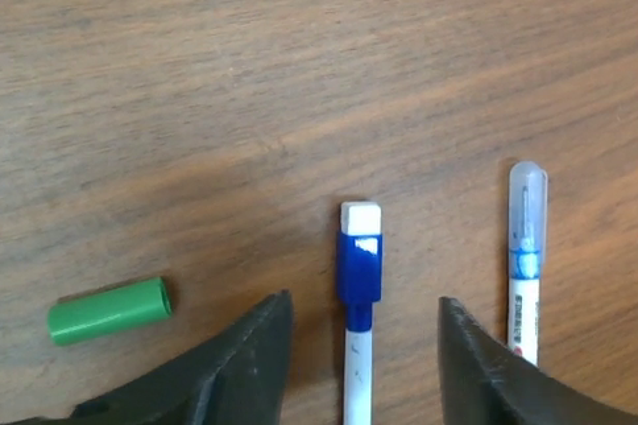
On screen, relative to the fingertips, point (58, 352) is lower.
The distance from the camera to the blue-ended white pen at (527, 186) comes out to 18.9 centimeters.
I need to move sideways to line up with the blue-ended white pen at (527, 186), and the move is 5.9 centimeters to the right.
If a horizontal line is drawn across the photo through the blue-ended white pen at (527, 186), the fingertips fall below it.
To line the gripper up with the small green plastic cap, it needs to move 6.2 centimeters to the left.
